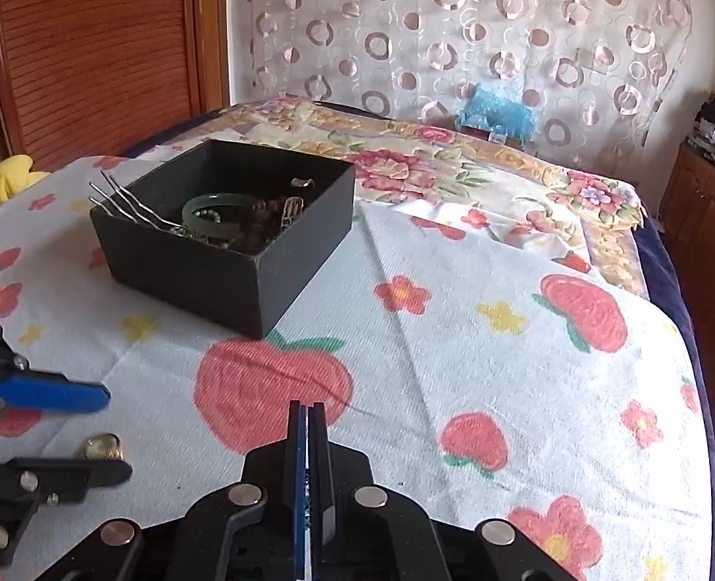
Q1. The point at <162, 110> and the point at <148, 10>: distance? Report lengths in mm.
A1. roughly 348 mm

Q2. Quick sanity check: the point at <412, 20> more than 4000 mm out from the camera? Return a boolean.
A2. False

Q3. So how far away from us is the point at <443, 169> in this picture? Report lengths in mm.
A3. It's about 1105 mm away.

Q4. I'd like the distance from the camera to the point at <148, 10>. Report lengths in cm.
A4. About 87.1 cm from the camera.

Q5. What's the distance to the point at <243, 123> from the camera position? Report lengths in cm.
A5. Approximately 116.7 cm.

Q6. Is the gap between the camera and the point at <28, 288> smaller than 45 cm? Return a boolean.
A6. True

